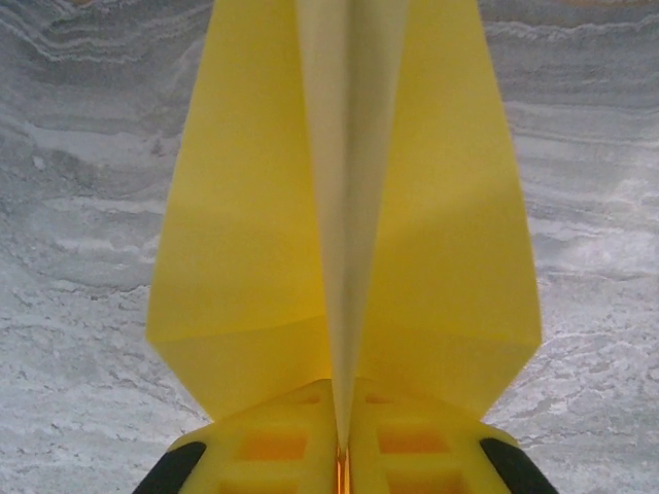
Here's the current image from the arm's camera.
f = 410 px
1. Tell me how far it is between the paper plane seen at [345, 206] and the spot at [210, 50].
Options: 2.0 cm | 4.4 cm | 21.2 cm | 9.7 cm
4.4 cm
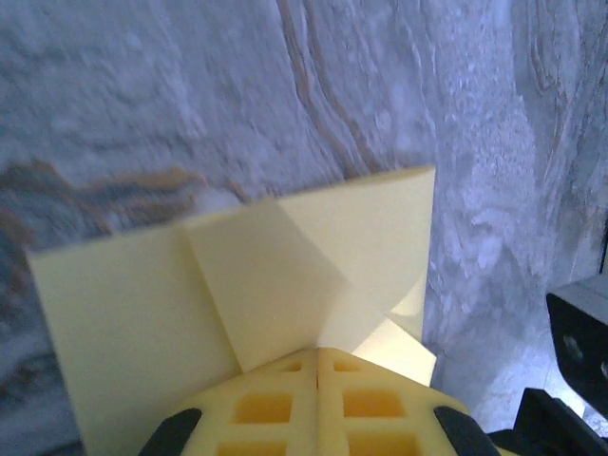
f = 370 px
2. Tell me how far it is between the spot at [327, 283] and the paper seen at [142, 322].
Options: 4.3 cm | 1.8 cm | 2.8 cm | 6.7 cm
4.3 cm
